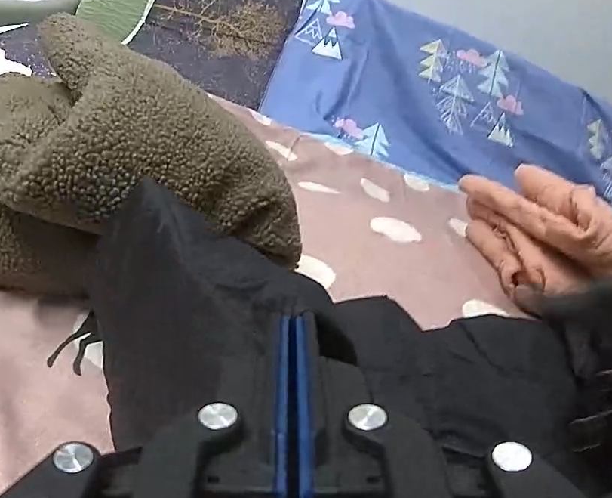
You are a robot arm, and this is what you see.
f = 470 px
Which has the larger depth value, the spot at pixel <300, 218> or the spot at pixel <216, 79>?
spot at pixel <216, 79>

what depth is the spot at pixel <536, 275> at
(in metres) Roughly is fine. Number only.
0.48

Which of the spot at pixel <382, 75> and the spot at pixel <31, 116> is the camera farther from?
spot at pixel <382, 75>

How far is the spot at pixel <220, 76> from where the picture was taken? (in metres) Roughly is fine. Number only.
1.22

depth from camera for the spot at pixel <292, 159>
(in metres) Roughly is fine. Number only.
0.87

What distance is there between the spot at pixel <382, 75> and the spot at pixel <292, 159>? (in metres) Roughly is fine. Number only.
0.57

